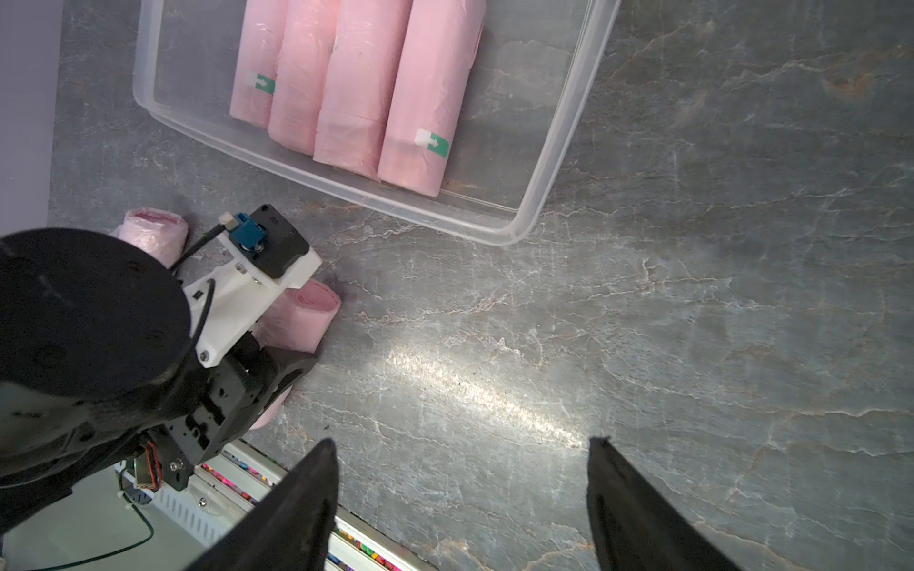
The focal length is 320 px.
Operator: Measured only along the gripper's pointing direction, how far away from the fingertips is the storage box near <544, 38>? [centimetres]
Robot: 20.8
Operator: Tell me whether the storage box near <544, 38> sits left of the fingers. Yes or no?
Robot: No
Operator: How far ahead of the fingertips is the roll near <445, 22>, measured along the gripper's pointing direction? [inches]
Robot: 6.9
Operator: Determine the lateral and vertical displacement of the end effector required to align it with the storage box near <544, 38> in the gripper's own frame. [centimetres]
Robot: right by 5.8; up by 12.8
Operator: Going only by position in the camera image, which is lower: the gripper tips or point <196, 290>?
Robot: The gripper tips
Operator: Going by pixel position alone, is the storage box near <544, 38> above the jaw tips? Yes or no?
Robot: Yes
